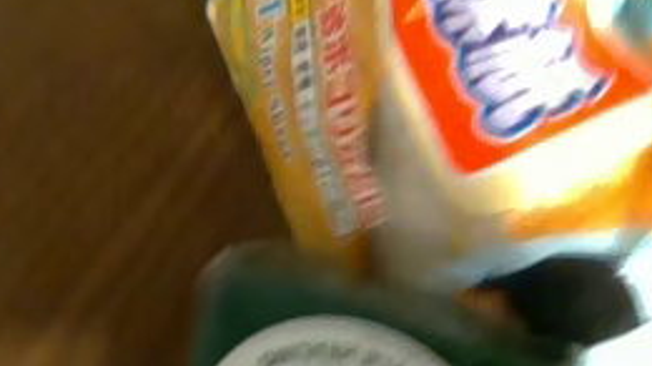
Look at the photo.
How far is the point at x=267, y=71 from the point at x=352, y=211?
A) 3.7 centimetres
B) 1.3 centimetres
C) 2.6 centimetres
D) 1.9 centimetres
A) 3.7 centimetres
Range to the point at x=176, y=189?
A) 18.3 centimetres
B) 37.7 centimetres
A) 18.3 centimetres
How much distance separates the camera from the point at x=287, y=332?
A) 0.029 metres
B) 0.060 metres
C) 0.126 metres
C) 0.126 metres
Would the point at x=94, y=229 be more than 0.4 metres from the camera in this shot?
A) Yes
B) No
B) No
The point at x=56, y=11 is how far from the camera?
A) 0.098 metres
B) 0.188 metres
B) 0.188 metres
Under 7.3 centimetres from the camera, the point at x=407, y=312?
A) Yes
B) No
B) No
